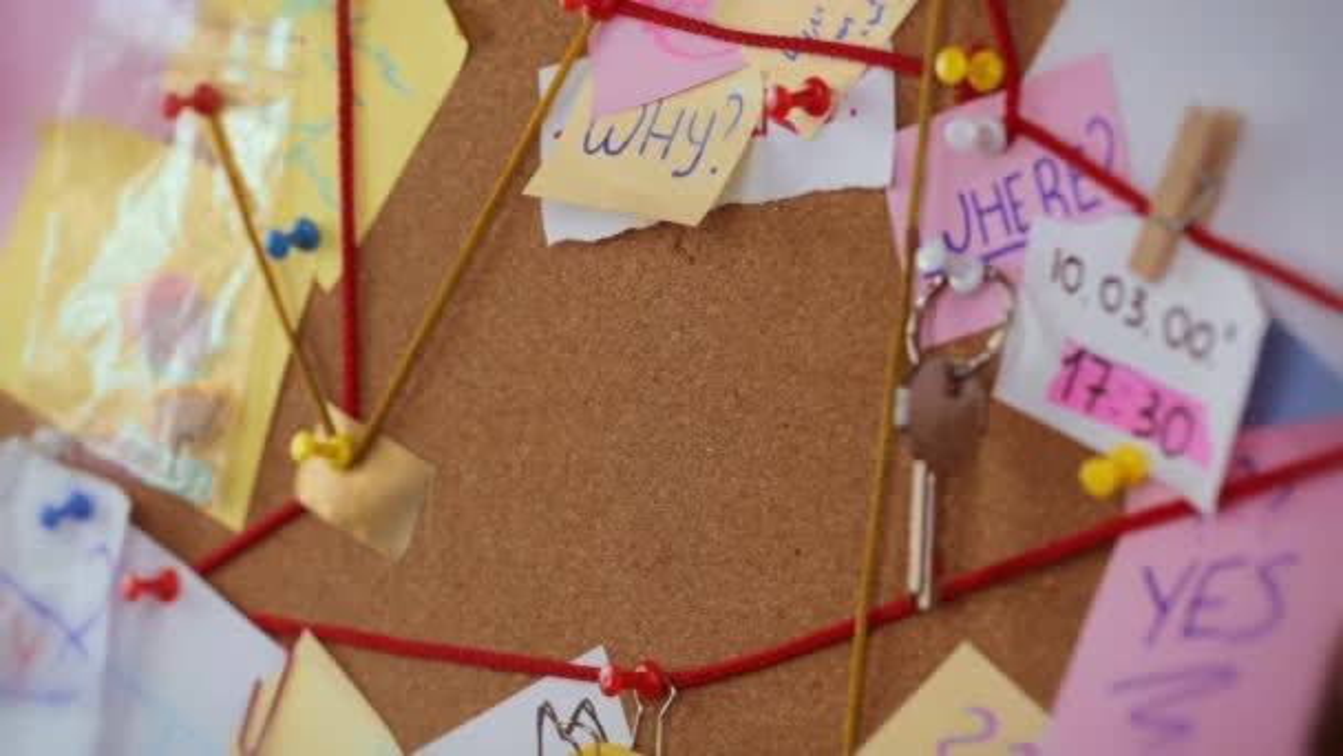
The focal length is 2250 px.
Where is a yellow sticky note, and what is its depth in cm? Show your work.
Position in the image: (654, 151)
Opposite edges: (526, 193), (758, 120)
Span in pixels = √((758 − 526)² + (193 − 120)²) = 243 px
True span ≈ 7.7 cm
Distance = focal length × true span ÷ span in pixels = 2250 × 7.7 ÷ 243 = 71.3 cm
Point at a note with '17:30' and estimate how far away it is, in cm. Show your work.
Position in the image: (1134, 350)
Opposite edges: (1026, 259), (1233, 434)
Span in pixels = √((1233 − 1026)² + (434 − 259)²) = 271 px
True span ≈ 7.4 cm
Distance = focal length × true span ÷ span in pixels = 2250 × 7.4 ÷ 271 = 61.4 cm
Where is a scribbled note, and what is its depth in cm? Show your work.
Position in the image: (763, 160)
Opposite edges: (542, 204), (891, 138)
Span in pixels = √((891 − 542)² + (204 − 138)²) = 355 px
True span ≈ 10.8 cm
Distance = focal length × true span ÷ span in pixels = 2250 × 10.8 ÷ 355 = 68.5 cm
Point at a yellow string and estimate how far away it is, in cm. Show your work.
Position in the image: (473, 239)
Opposite edges: (354, 460), (588, 18)
Span in pixels = √((588 − 354)² + (460 − 18)²) = 500 px
True span ≈ 17.0 cm
Distance = focal length × true span ÷ span in pixels = 2250 × 17.0 ÷ 500 = 76.5 cm
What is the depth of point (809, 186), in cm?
68.5
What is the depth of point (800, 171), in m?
0.686
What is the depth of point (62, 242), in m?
0.903
